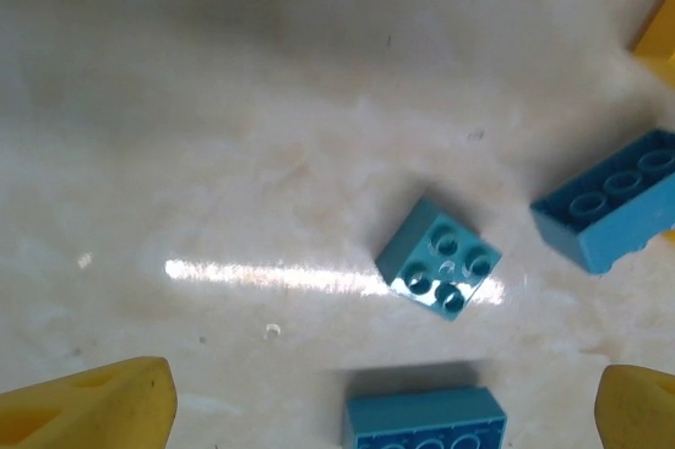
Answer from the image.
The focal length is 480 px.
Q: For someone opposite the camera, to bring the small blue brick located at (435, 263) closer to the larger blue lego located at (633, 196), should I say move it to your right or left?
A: left
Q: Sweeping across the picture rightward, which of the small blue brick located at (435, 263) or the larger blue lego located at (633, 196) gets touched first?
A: the small blue brick
